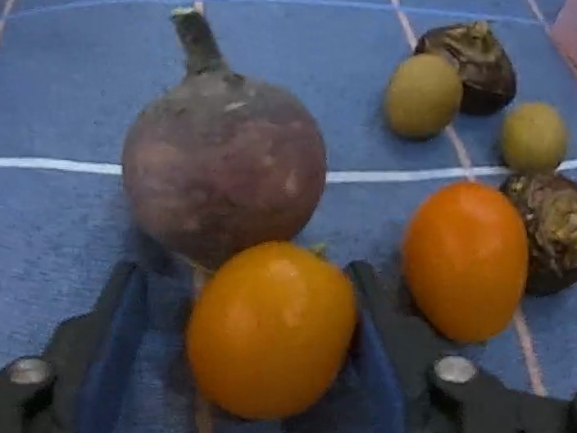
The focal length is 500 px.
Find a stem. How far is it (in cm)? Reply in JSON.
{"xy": [193, 29], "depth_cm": 11.3}
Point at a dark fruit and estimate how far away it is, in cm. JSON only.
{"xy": [557, 215], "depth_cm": 12.2}
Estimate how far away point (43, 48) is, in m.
0.19
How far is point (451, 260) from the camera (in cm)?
10.8
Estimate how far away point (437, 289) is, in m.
0.11
